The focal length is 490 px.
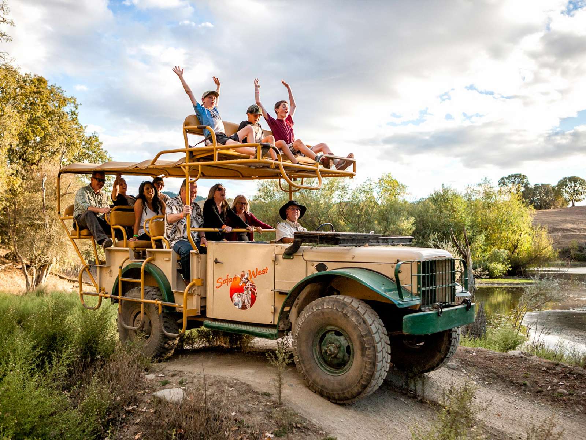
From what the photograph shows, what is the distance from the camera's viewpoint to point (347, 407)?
506 centimetres

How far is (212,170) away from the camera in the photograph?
759cm

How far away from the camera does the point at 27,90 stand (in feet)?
76.5

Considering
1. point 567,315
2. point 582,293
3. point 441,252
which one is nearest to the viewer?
point 441,252

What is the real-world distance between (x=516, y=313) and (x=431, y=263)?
16953mm

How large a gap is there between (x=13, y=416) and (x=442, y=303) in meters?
4.42

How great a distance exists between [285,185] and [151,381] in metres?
10.4

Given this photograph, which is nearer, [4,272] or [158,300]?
[158,300]

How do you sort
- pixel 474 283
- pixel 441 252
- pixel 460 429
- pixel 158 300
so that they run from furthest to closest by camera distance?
pixel 474 283
pixel 158 300
pixel 441 252
pixel 460 429

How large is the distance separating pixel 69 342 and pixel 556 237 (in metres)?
62.1

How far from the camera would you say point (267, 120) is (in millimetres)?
7312

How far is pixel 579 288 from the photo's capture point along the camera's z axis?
30.8m

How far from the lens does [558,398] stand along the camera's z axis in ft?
20.9

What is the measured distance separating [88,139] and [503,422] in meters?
25.1

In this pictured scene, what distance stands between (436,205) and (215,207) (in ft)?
106

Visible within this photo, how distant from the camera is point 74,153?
24.7m

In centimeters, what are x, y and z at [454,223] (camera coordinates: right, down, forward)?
(1202, 26, 3622)

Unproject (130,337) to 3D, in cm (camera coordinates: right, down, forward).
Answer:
(-254, 183, 759)

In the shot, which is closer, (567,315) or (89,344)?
(89,344)

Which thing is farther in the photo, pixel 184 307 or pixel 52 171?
pixel 52 171

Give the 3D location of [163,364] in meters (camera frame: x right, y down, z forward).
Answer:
(-1.76, 1.96, 6.62)

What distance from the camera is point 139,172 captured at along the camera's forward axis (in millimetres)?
7867

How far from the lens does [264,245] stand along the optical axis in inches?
238
